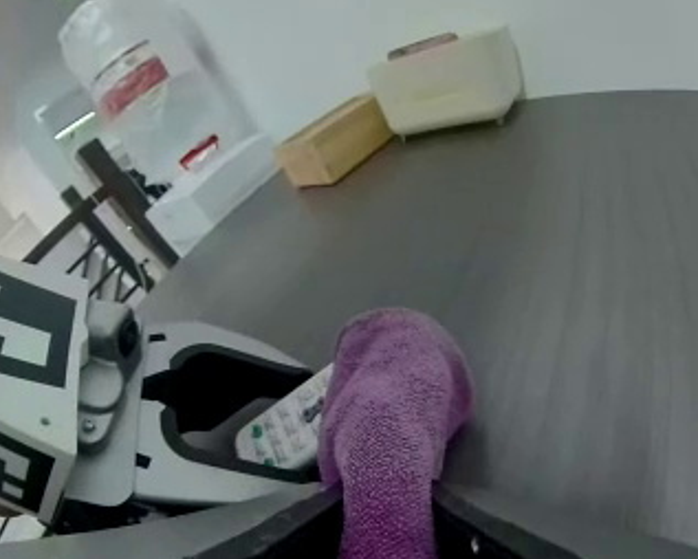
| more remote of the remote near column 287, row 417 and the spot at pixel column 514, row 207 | the spot at pixel column 514, row 207 |
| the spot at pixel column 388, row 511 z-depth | 8.0 centimetres |
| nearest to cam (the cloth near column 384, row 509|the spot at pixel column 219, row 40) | the cloth near column 384, row 509 |
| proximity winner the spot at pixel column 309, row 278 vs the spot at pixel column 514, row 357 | the spot at pixel column 514, row 357 |
